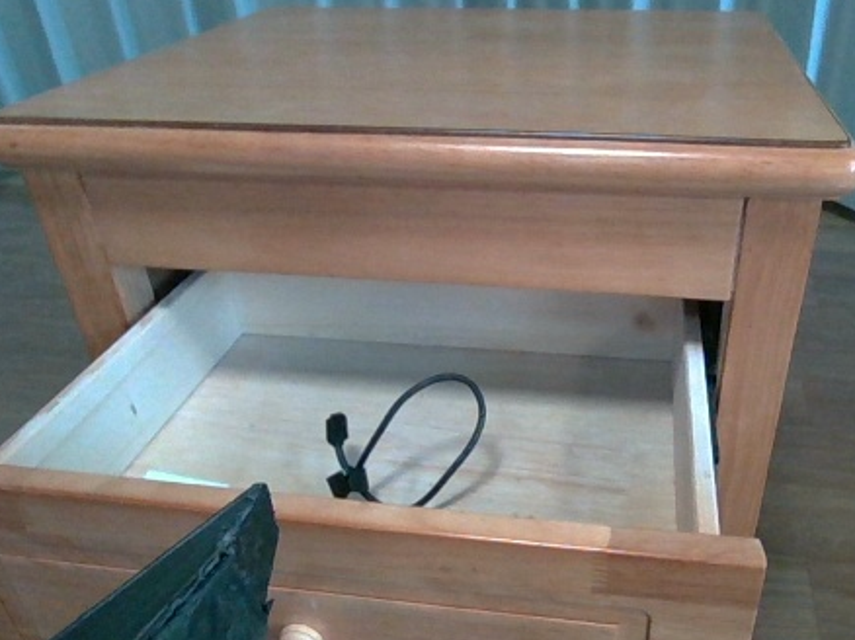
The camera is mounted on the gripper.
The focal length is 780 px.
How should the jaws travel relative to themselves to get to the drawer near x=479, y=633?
Left by 2.5 cm; down by 19.9 cm; forward by 13.8 cm.
